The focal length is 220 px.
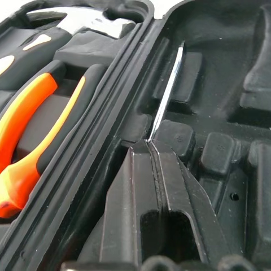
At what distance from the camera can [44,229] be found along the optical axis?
8.7 centimetres

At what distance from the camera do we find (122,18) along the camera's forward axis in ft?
0.61

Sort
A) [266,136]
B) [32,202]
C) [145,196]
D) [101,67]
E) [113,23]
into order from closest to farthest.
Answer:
[145,196] → [32,202] → [266,136] → [101,67] → [113,23]

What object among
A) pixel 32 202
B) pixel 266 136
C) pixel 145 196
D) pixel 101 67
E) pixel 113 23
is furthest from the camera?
pixel 113 23

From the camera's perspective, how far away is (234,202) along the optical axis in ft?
0.31

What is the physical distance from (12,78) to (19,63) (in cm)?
1.3

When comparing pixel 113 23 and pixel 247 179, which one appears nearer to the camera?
pixel 247 179

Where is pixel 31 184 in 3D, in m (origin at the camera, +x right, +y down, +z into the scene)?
(-0.049, 0.023, 0.103)

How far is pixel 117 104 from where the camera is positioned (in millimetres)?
116

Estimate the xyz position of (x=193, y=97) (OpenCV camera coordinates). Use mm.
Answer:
(33, -22, 129)

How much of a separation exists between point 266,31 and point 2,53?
0.19 m

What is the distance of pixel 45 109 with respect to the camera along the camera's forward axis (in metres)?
0.14

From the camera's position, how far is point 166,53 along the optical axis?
144mm

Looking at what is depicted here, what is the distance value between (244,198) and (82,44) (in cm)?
14.4

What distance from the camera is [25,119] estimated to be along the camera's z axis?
5.17 inches

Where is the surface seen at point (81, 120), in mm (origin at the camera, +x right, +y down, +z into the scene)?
(-27, -8, 112)

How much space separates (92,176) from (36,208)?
0.087ft

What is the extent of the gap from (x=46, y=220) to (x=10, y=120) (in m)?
0.07

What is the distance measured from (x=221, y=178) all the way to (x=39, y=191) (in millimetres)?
78

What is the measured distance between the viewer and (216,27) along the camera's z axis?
16.1 cm

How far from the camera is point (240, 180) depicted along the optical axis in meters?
0.10

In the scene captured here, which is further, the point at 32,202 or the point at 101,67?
the point at 101,67
